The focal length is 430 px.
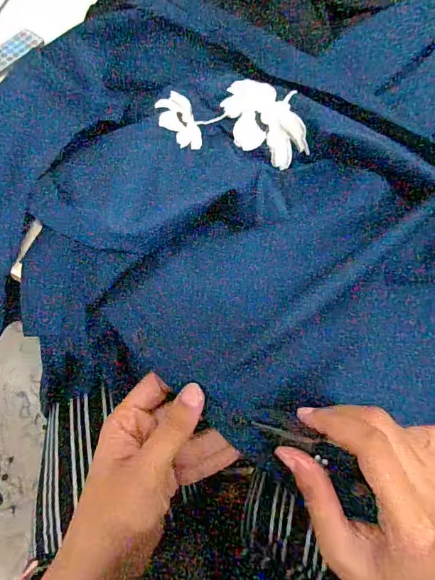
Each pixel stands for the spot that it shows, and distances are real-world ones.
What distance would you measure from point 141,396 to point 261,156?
249 mm

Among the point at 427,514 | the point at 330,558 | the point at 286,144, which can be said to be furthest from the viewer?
the point at 286,144

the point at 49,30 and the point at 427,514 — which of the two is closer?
the point at 427,514

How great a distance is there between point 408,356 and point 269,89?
0.27m

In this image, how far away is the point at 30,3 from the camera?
1.729 ft

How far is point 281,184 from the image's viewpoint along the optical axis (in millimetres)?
418

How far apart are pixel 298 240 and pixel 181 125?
0.16 m

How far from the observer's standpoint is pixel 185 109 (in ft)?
1.28

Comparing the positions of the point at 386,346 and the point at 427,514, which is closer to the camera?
the point at 427,514

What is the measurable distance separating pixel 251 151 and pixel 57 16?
14.14 inches

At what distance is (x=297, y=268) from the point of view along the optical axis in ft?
1.45

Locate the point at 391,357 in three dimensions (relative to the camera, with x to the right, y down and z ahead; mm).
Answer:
(155, 59, 417)

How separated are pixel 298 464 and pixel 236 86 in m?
0.31

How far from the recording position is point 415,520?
23.4 centimetres

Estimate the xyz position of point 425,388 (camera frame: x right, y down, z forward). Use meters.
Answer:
(0.177, 0.082, 0.403)

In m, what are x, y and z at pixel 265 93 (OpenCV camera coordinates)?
(0.042, -0.176, 0.376)

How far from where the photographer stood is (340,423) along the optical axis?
10.14 inches

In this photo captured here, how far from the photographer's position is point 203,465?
290mm

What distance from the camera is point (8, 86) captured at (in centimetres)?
42.5

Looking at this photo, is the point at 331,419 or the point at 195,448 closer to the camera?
the point at 331,419

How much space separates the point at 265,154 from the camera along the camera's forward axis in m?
0.41

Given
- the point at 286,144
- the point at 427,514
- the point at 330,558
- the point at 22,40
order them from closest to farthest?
the point at 427,514, the point at 330,558, the point at 286,144, the point at 22,40

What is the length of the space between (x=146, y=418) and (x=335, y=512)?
0.12m
